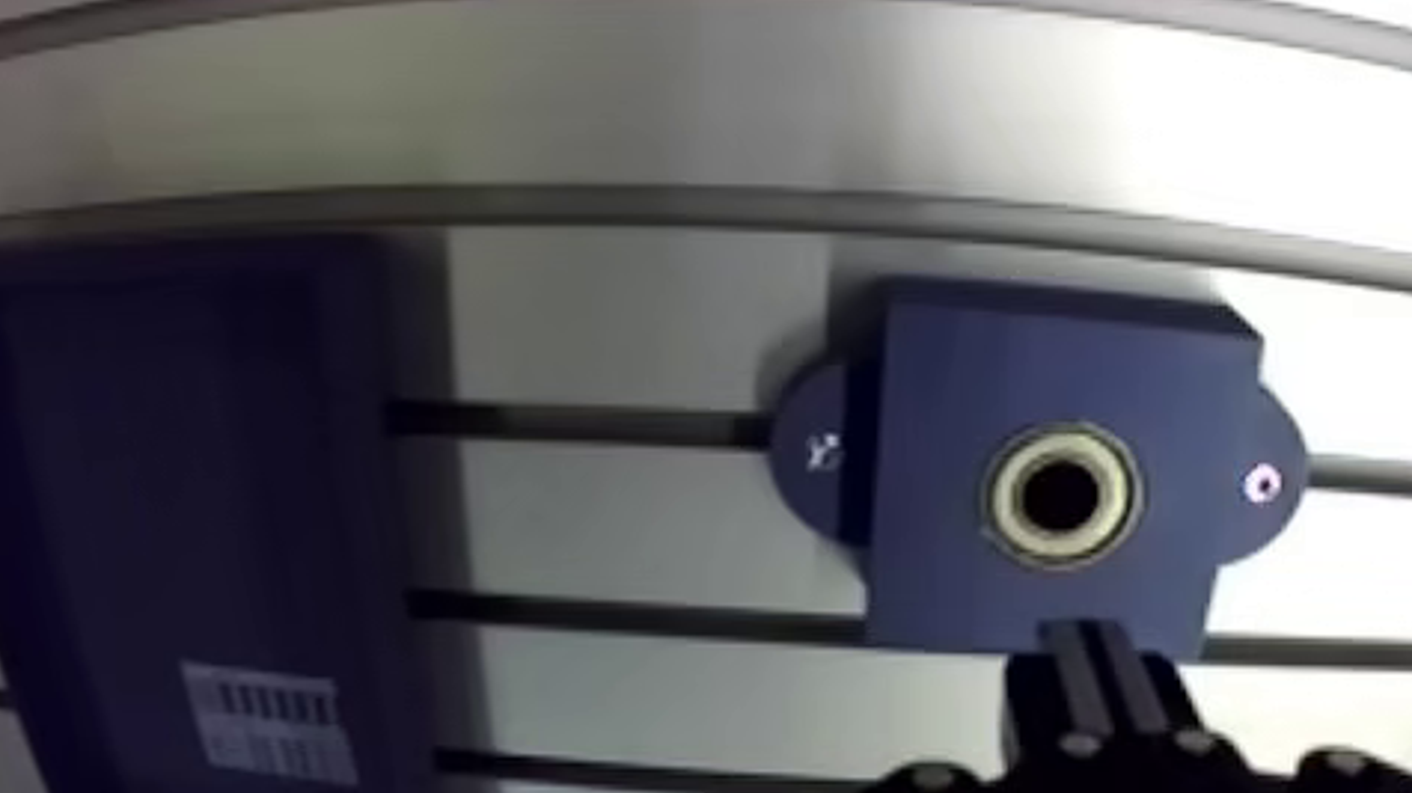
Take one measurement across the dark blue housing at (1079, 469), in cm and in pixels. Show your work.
Actual size ≈ 12.0 cm
Edge pixels: (769, 459), (1310, 478)
Size in the image = √((1310 − 769)² + (478 − 459)²) = 541 px
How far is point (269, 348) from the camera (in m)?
0.231
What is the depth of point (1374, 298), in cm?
23.3
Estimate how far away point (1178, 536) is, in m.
0.233
